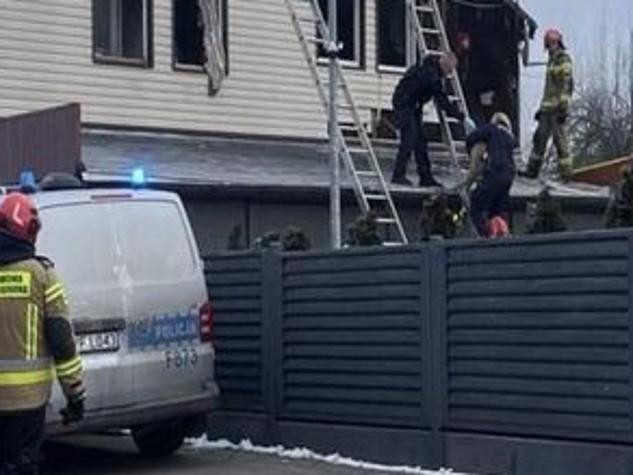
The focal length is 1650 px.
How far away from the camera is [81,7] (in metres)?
20.3

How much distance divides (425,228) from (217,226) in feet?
14.2

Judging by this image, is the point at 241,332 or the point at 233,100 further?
the point at 233,100

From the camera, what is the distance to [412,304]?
490 inches

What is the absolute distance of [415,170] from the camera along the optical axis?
67.5 ft

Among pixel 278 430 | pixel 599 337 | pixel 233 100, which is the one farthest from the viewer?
pixel 233 100

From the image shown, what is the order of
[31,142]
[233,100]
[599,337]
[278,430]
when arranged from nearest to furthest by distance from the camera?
[599,337]
[278,430]
[31,142]
[233,100]

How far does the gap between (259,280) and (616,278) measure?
3.90 m

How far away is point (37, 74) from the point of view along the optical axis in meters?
19.8

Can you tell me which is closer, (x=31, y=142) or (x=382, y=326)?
(x=382, y=326)

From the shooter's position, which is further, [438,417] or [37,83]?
[37,83]

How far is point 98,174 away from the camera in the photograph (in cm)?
1775

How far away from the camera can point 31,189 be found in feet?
38.8

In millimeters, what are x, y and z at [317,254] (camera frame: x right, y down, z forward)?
(9, 138, 13317)

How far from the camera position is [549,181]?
22436 millimetres

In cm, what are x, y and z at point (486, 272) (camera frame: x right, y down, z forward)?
(122, 25, 1181)

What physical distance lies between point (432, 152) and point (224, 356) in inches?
329

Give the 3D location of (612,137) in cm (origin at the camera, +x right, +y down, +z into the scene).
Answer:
(844, -284, 4690)

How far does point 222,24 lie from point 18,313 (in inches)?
528

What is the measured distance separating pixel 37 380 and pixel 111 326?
3.49 meters

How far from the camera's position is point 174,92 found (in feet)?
69.0

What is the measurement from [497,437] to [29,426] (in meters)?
4.20

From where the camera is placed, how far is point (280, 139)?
2207cm
